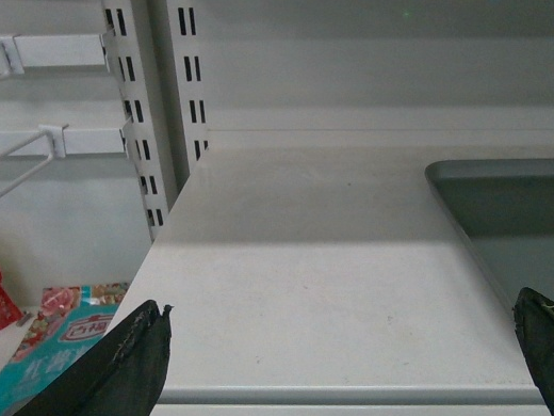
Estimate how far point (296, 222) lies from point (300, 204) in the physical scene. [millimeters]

32

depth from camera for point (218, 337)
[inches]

10.1

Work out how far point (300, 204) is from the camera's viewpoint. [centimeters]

39.8

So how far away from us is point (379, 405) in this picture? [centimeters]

21.4

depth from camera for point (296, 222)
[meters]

0.371

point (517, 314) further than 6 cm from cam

Yes.

